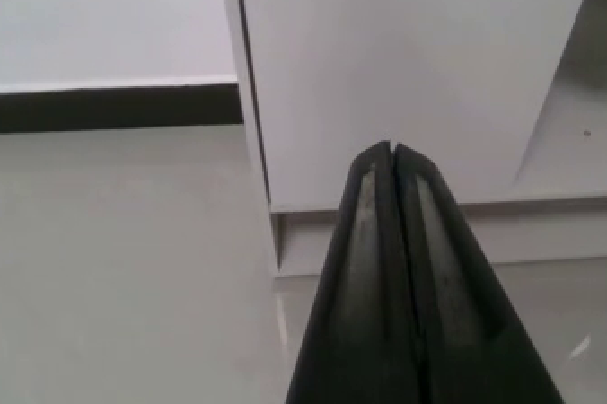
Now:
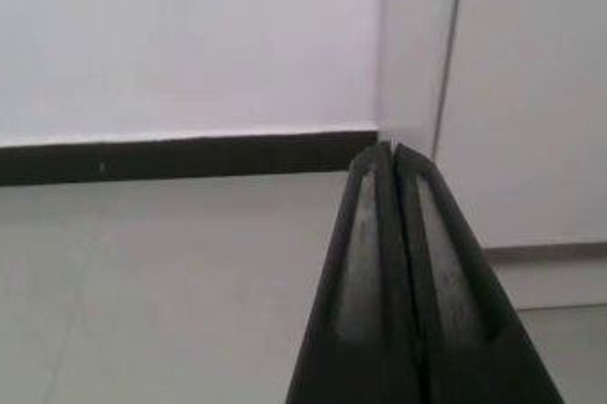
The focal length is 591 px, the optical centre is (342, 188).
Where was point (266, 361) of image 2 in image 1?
[129, 320]
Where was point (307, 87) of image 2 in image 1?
[182, 36]
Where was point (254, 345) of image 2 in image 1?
[118, 304]
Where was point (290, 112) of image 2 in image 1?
[167, 62]
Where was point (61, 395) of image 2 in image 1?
out of view
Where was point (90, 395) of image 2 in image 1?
out of view
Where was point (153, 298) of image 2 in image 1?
[21, 256]
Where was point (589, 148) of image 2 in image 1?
[425, 106]
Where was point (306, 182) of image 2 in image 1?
[193, 135]
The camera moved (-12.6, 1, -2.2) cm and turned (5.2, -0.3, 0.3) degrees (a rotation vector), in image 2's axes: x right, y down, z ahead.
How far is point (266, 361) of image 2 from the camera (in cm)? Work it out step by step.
Match in image 1: (129, 320)
Lens distortion: small
Corrected for the turn = (129, 320) rotated by (-5.2, 0.3, -0.3) degrees = (128, 378)
Disparity in x = 128 - 266 = -138 px
Pixels from centre = 128 - 342 = -214 px
Depth = (focal length * move right - pixels from centre * move ahead) / disparity = (591 * (-12.6) - (-214) * (-2.2)) / (-138) = (-7446.6 - 470.8) / (-138) = -7917.4 / (-138) = 57.4 cm
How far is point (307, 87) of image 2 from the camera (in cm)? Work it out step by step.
Match in image 1: (182, 36)
Lens distortion: small
Corrected for the turn = (182, 36) rotated by (-5.2, 0.3, -0.3) degrees = (188, 93)
Disparity in x = 188 - 307 = -119 px
Pixels from centre = 188 - 342 = -154 px
Depth = (focal length * move right - pixels from centre * move ahead) / disparity = (591 * (-12.6) - (-154) * (-2.2)) / (-119) = (-7446.6 - 338.8) / (-119) = -7785.4 / (-119) = 65.4 cm
